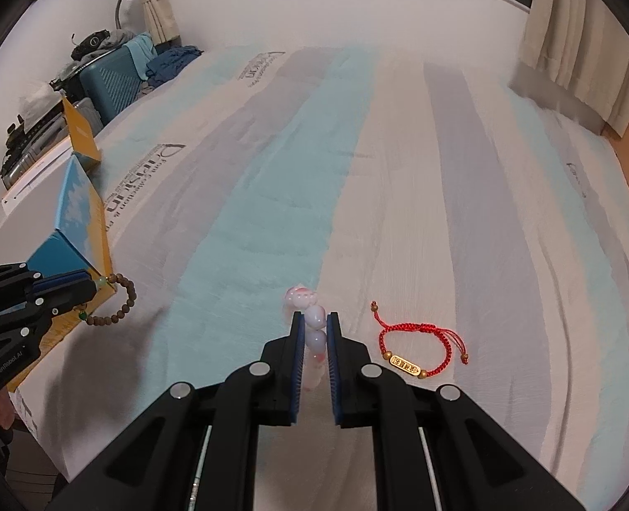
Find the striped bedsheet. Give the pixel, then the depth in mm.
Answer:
(477, 195), 337 mm

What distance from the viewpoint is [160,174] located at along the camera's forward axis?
0.375 m

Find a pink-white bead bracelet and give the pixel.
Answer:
(313,320)

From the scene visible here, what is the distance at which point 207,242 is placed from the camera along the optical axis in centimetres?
28.7

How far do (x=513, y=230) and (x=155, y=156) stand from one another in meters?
0.652

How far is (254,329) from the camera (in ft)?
0.740

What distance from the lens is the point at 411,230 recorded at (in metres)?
0.296

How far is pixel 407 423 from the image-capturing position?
0.178ft

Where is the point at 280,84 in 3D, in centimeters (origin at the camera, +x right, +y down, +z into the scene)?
(-9.4, -46.4, 57.7)

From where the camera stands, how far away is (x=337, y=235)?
291mm

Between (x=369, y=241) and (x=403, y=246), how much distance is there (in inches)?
1.57

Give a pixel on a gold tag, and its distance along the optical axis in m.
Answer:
(405,366), 0.197 m

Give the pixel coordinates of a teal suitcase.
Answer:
(112, 85)

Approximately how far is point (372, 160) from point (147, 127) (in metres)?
0.577

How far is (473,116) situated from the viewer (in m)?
0.492

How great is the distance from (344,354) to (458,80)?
922mm

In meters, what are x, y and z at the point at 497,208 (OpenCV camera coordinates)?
(0.288, -0.075, 0.322)

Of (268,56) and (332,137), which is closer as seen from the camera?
(332,137)

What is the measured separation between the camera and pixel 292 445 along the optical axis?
166 millimetres

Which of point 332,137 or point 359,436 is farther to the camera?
point 332,137

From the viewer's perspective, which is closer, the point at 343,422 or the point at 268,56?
the point at 343,422
